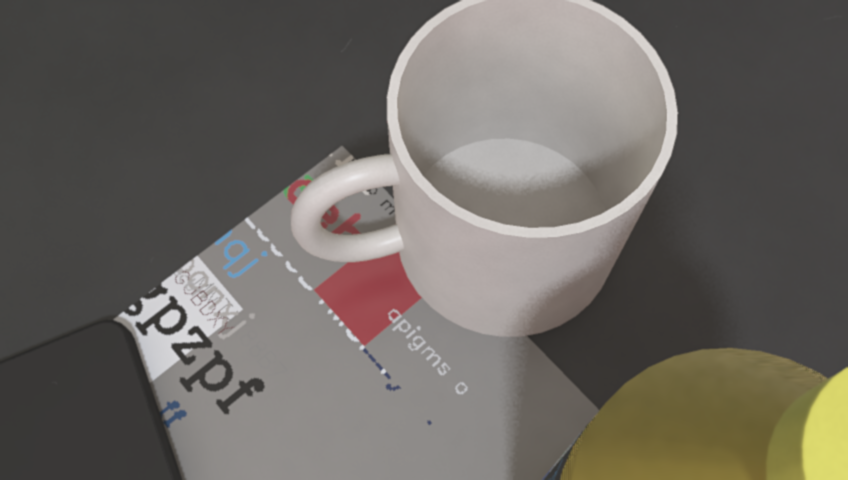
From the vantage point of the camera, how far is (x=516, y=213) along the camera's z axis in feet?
1.168

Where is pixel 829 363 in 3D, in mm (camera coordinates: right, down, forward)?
(153, 47, 336)

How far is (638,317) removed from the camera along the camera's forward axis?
34.4 cm

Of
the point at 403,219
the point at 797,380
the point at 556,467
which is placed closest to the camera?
the point at 797,380

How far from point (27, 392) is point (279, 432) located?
93mm

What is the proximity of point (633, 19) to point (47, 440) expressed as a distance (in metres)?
0.296

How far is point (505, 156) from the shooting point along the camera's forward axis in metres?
0.366

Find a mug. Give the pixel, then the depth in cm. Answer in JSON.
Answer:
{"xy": [512, 156], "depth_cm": 36.6}

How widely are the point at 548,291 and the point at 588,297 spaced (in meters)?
0.040

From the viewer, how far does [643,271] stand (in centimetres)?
35.1

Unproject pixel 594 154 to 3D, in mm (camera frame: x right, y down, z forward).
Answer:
(66, -33, 345)

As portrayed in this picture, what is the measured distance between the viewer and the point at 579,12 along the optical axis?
0.286 metres

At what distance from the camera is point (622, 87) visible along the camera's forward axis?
0.299 m

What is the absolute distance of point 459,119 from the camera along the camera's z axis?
0.346 metres

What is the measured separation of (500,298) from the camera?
301 millimetres

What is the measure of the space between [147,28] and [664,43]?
9.05 inches

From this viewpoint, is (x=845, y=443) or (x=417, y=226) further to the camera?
(x=417, y=226)
